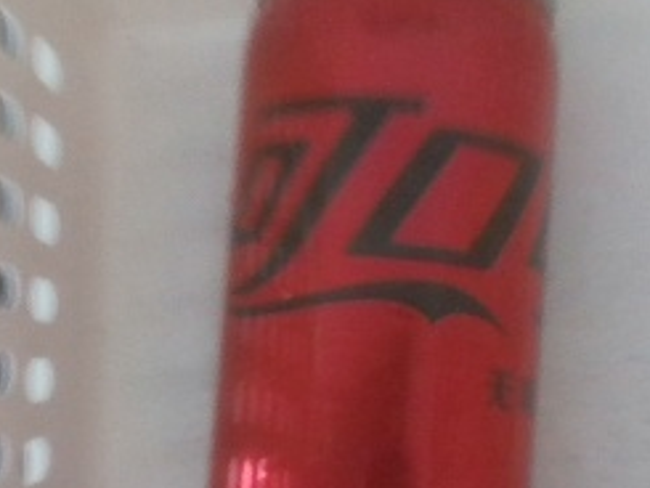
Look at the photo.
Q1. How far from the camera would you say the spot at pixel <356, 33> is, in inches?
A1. 7.9

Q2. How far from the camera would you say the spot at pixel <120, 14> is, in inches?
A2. 9.6

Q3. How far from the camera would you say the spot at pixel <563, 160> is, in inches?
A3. 8.8

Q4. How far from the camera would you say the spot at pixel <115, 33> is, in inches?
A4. 9.7

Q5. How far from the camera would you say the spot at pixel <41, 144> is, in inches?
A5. 8.8

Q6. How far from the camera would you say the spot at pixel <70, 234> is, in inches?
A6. 9.2

